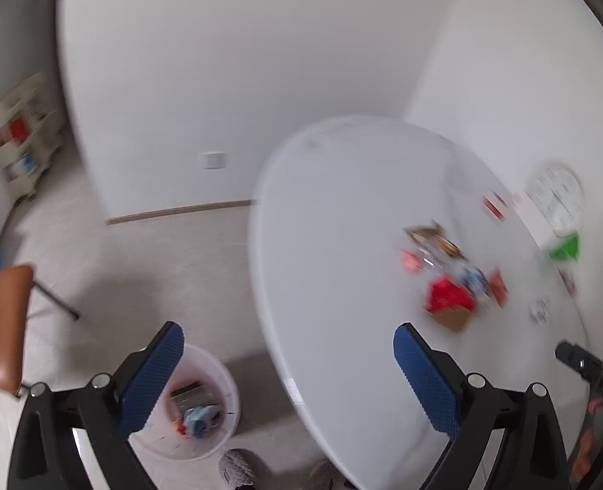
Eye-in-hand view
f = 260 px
Q: What's the depth to the point at (117, 72)? Reply in plain English.
A: The point at (117, 72) sits about 62.6 centimetres away.
Q: From the camera, how far is the point at (98, 382)? Reply in plain English.
A: It's roughly 5.6 centimetres from the lens.
Q: Depth of the point at (342, 272) from the viewer? Reply in plain English.
A: Depth: 38.0 centimetres.
Q: How far off is the point at (396, 136) from whoever took this picture? Reply in plain English.
A: I'd say 76.6 centimetres.
Q: What's the depth of the point at (78, 169) in this frame? Reply in plain English.
A: Depth: 137.5 centimetres.
Q: Is the point at (243, 263) or is the point at (183, 77) the farther one from the camera? Reply in plain English.
A: The point at (243, 263) is the farther one.
Q: distance from the point at (117, 72) to the point at (78, 169)? Reply in plain English.
A: That's roughly 125.2 centimetres.
